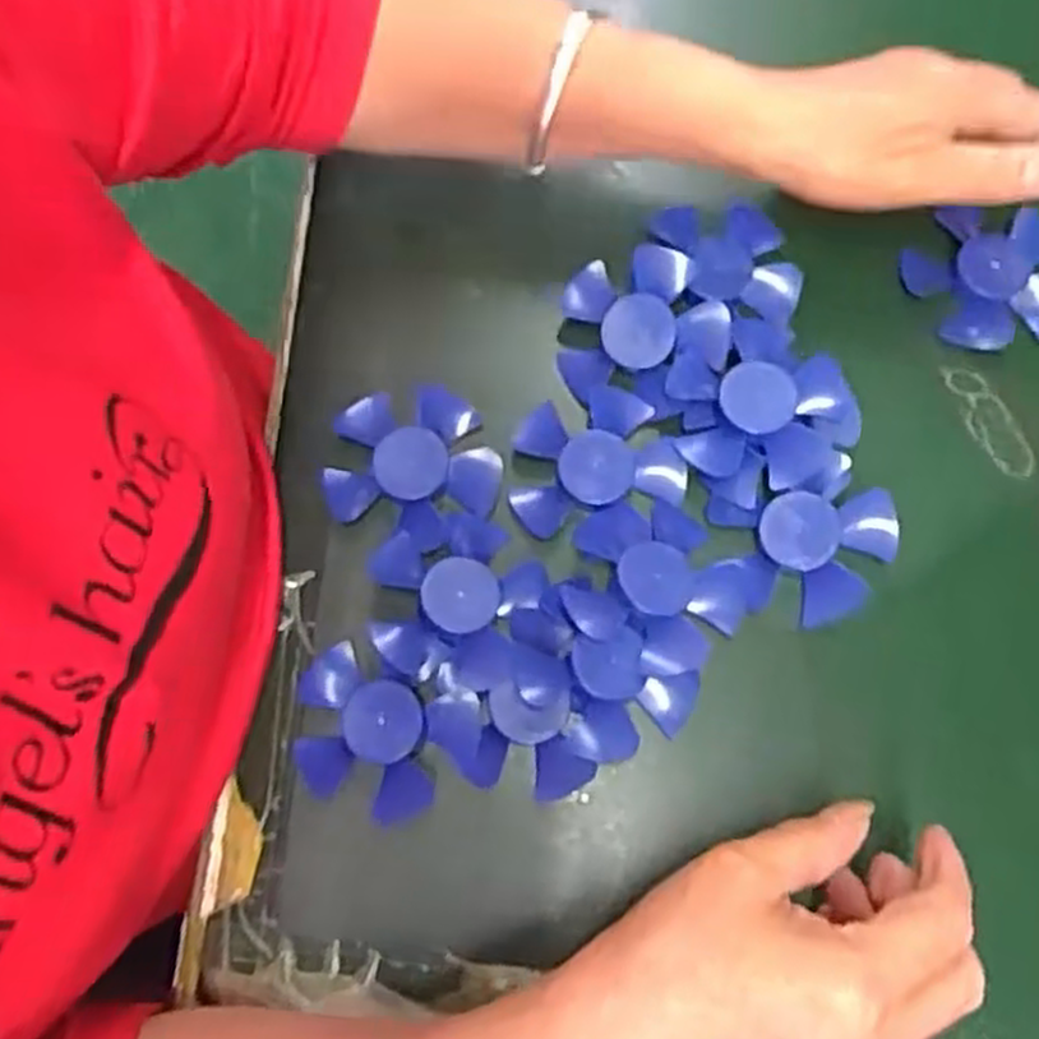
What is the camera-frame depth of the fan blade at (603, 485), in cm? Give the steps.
Opposite edges: (508, 496), (684, 496)
Actual size across the view ~ 7.2 cm
Size in pixels = 684 - 508 = 176 px
Focal length ~ 990 px
Depth = focal length * actual size / size in pixels = 990 * 7.2 / 176 = 40.5 cm
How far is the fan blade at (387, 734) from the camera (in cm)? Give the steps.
Opposite edges: (386, 624), (386, 823)
Actual size across the view ~ 7.6 cm
Size in pixels = 823 - 624 = 199 px
Depth = focal length * actual size / size in pixels = 990 * 7.6 / 199 = 37.8 cm
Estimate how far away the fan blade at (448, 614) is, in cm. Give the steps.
Opposite edges: (464, 515), (465, 687)
Actual size across the view ~ 6.8 cm
Size in pixels = sqrt((465 - 464)**2 + (687 - 515)**2) = 172 px
Depth = focal length * actual size / size in pixels = 990 * 6.8 / 172 = 39.1 cm
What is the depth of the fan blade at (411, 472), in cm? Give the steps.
Opposite edges: (321, 475), (503, 474)
Actual size across the view ~ 7.6 cm
Size in pixels = sqrt((503 - 321)**2 + (475 - 474)**2) = 182 px
Depth = focal length * actual size / size in pixels = 990 * 7.6 / 182 = 41.3 cm
